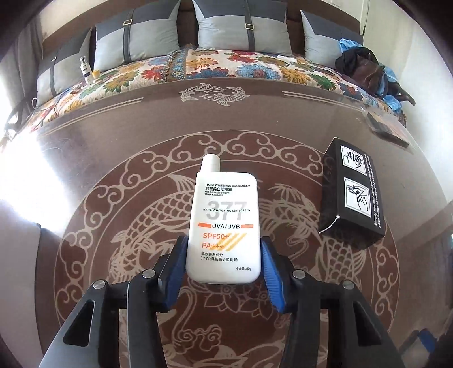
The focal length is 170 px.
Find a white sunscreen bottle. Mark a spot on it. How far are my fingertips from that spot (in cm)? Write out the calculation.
Where the fingertips would meet: at (221, 241), depth: about 13.1 cm
White sunscreen bottle: at (224, 250), depth: about 10.3 cm
Ahead = object depth - fingertip depth = 10.3 - 13.1 = -2.8 cm
Right of the fingertips: about 0.2 cm
Down from the fingertips: about -0.1 cm
Straight-line distance = sqrt(ahead^2 + right^2 + down^2) = sqrt((-2.8)^2 + 0.2^2 + (-0.1)^2) = 2.8 cm
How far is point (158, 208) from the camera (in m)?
0.14
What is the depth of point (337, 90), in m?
0.54
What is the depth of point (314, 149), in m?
0.19
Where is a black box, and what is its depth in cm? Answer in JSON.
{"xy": [351, 216], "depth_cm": 10.4}
